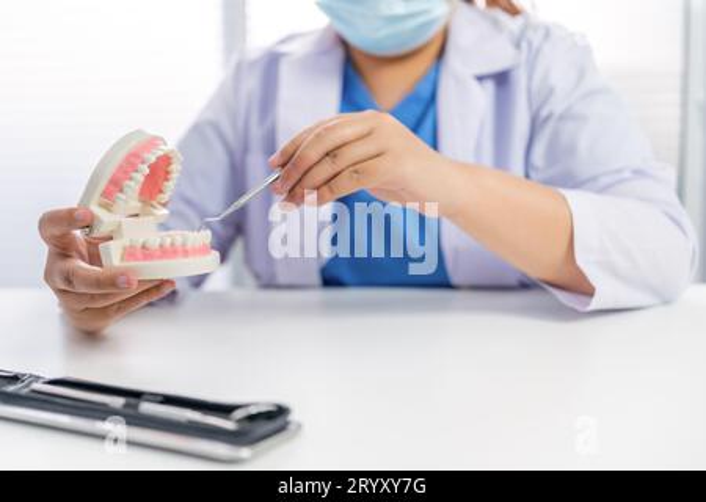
<question>Check whether the width of the dental instrument at (242, 200) is under 0.02 m.</question>
<answer>yes</answer>
<question>Please identify which of the blue scrub top and the dental instrument at (242, 200) is nearest the camera.</question>
<answer>The dental instrument, it seems.</answer>
